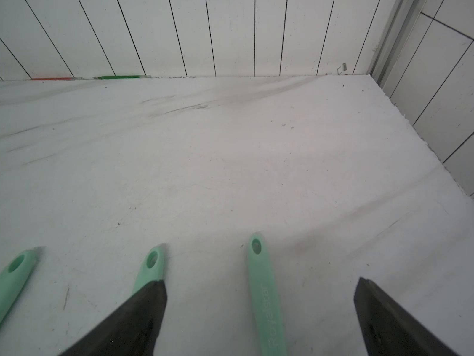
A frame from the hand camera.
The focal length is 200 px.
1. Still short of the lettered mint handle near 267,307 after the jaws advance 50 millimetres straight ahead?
no
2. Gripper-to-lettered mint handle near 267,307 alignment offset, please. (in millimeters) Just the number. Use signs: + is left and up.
-5, -54
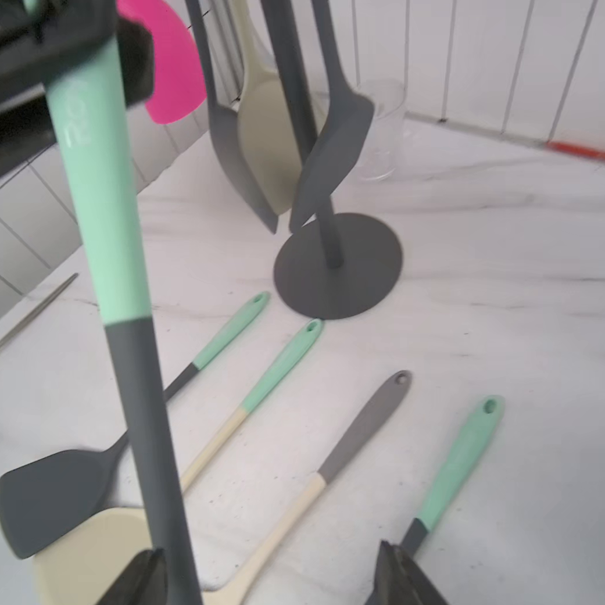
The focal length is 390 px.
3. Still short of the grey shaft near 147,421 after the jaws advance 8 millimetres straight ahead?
yes
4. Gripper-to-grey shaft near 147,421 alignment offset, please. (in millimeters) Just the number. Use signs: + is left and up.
+32, +27
